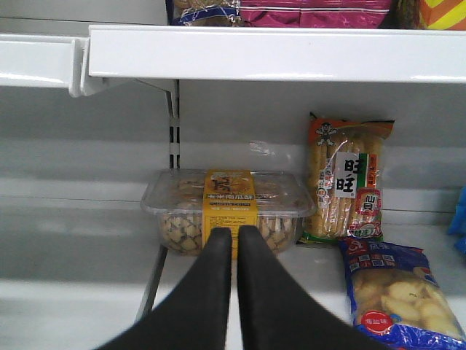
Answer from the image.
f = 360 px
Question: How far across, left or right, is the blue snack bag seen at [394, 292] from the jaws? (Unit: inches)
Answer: Around 7.3 in right.

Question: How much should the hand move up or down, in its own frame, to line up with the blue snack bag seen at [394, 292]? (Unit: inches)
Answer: Go 8.3 in down.

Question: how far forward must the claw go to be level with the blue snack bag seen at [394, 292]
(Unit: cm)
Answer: That'd be 22.9 cm.

